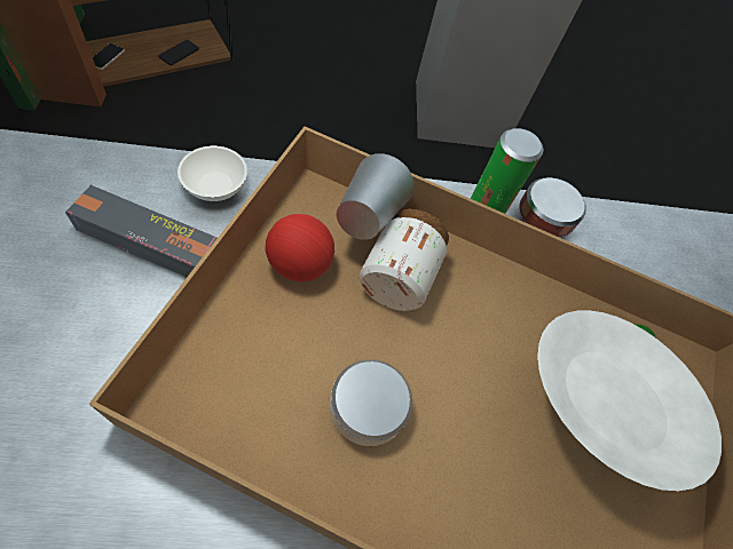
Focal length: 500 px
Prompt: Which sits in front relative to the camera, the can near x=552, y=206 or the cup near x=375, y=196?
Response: That would be the cup.

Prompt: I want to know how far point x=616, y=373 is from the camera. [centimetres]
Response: Point x=616, y=373 sits about 56.5 cm away.

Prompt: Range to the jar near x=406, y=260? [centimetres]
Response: Looks like 54.9 cm.

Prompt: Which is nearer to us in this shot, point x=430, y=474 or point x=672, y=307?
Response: Point x=430, y=474 sits closer.

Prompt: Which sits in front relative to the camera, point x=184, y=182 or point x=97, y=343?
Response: Point x=97, y=343 sits closer.

